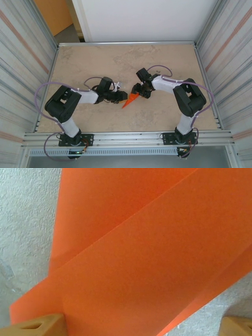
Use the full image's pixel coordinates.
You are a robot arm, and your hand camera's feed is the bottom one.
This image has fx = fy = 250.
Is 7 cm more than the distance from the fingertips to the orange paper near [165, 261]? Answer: Yes
